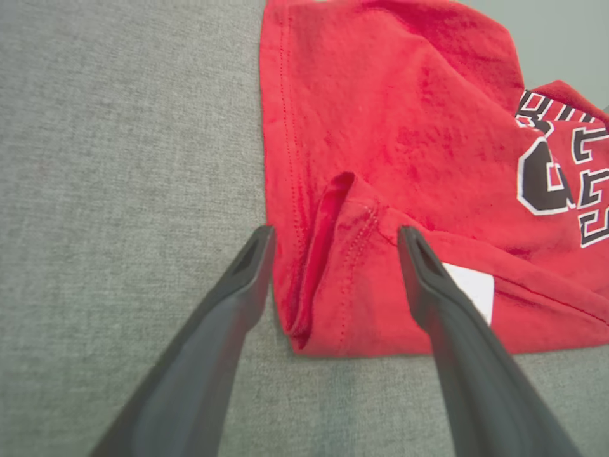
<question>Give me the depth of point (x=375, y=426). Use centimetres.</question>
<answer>11.5 cm</answer>
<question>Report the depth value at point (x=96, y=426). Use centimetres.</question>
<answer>8.9 cm</answer>
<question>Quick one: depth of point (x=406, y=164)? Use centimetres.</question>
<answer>16.0 cm</answer>
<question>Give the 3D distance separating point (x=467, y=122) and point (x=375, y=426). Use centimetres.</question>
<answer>15.0 cm</answer>
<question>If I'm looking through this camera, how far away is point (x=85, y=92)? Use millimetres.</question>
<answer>126 mm</answer>
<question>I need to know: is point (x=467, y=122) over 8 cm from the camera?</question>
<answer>yes</answer>
